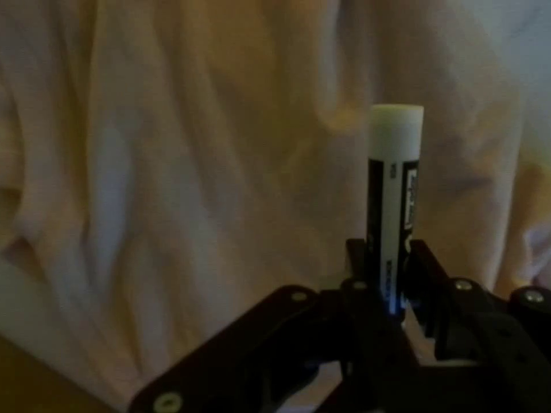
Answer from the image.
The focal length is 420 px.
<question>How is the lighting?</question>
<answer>The scene is dim, with the gripper almost lost in dark shadow.</answer>
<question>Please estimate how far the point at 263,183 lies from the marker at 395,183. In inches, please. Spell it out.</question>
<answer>Three inches.</answer>
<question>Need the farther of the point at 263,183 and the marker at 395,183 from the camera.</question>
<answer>The point at 263,183.</answer>
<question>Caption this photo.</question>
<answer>A black robot gripper holds a pale-capped, marker-like stick in front of rumpled fabric.</answer>
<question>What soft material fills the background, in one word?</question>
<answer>Fabric</answer>
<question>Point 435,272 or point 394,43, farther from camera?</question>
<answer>Point 394,43.</answer>
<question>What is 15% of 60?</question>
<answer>15% of 60 is 9.</answer>
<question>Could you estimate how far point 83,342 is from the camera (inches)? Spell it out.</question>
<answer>Ten inches.</answer>
